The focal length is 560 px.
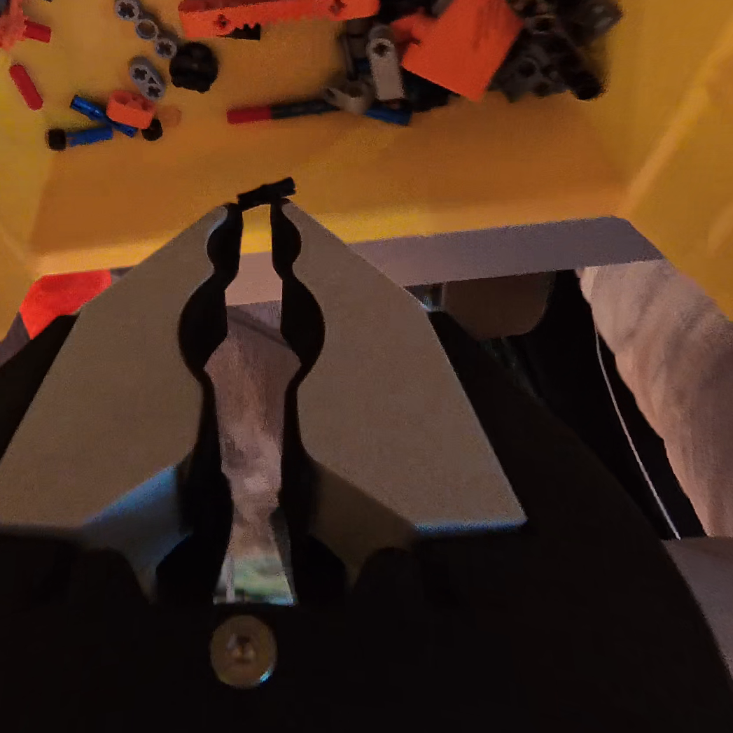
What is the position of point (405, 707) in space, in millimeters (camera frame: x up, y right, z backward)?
(-27, 2, -54)

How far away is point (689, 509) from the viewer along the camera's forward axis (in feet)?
1.905

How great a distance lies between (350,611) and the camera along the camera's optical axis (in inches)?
2.33

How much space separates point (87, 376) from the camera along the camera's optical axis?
79 mm

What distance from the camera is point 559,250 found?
0.300 m

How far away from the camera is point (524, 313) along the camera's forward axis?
0.567 m

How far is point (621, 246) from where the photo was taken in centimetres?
30.4

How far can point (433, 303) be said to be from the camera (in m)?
0.535

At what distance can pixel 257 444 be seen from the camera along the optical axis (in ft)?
8.667

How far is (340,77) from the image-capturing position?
173mm
